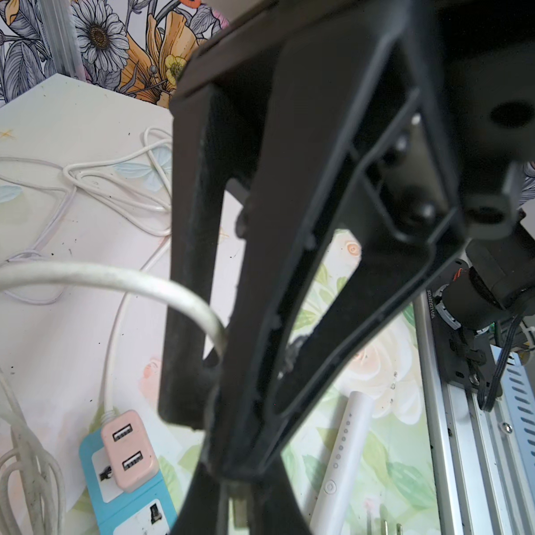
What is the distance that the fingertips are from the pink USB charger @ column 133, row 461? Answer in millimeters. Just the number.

147

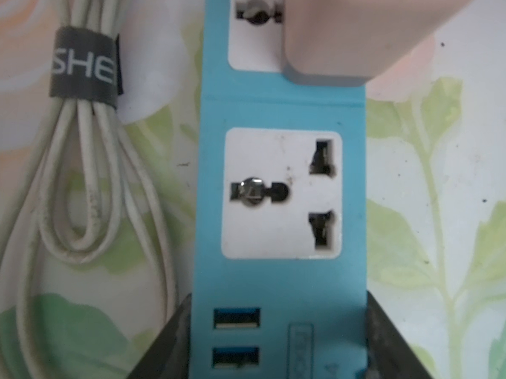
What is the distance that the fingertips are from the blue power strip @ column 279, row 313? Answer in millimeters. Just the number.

19

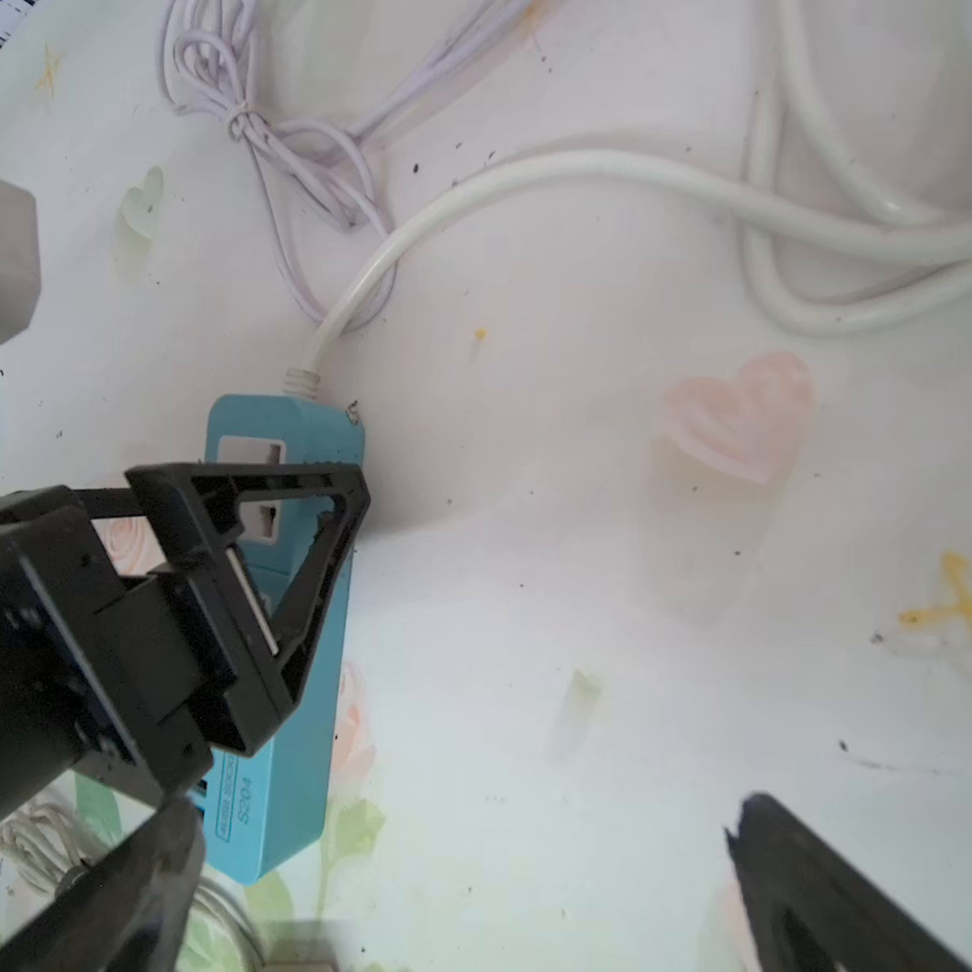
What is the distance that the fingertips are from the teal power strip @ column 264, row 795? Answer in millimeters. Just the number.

122

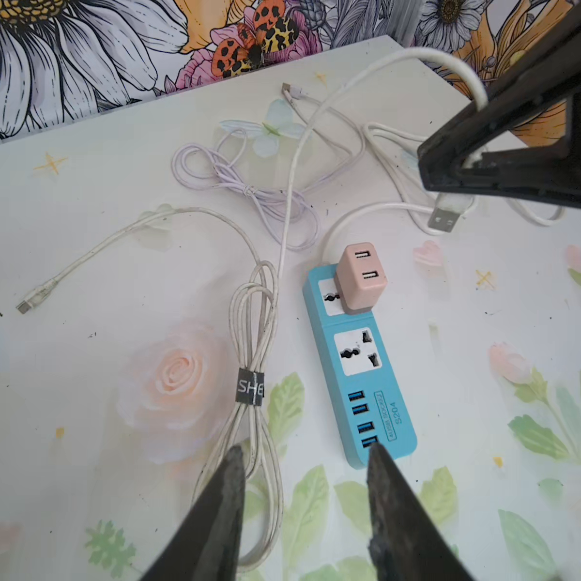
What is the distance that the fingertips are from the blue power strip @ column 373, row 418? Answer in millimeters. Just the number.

169

